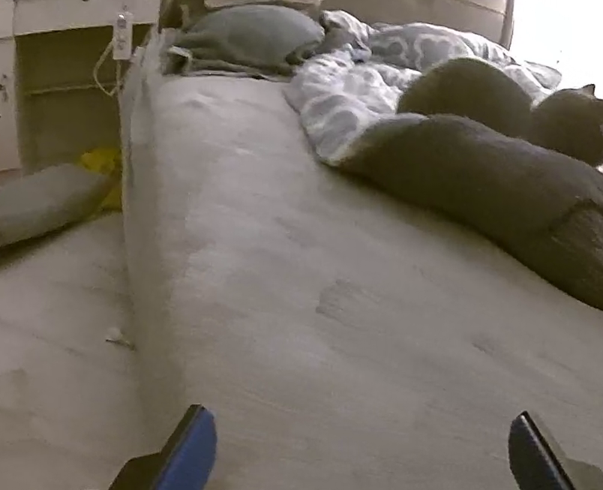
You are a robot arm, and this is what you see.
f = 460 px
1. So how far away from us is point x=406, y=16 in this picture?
164.8 centimetres
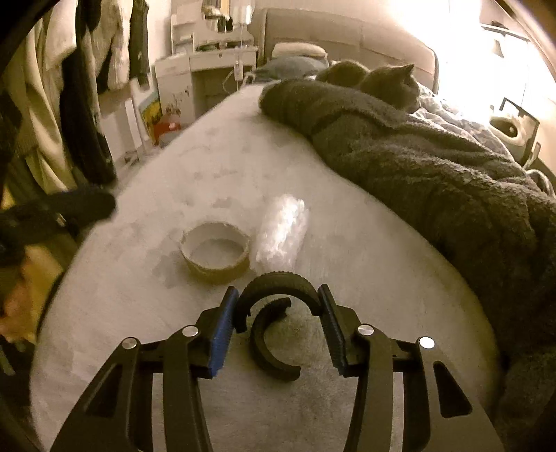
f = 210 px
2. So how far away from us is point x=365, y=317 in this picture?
12.7 centimetres
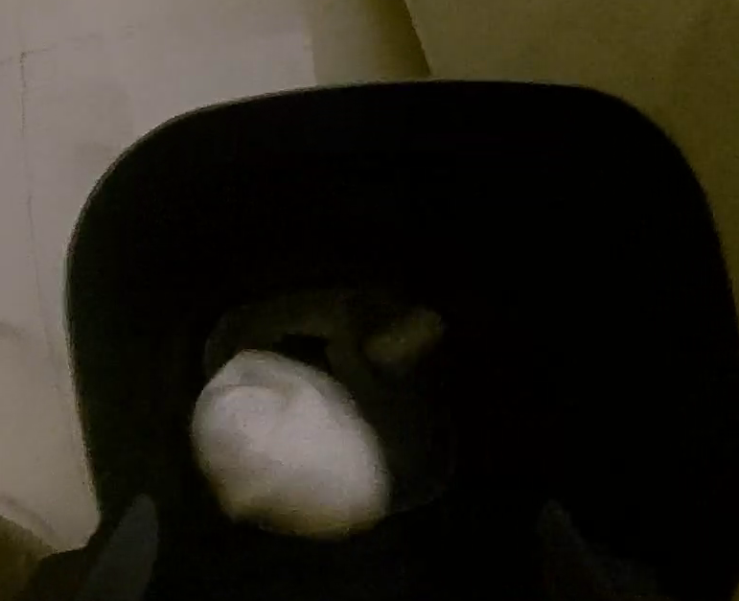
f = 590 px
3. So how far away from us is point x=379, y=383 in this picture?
40.4 centimetres
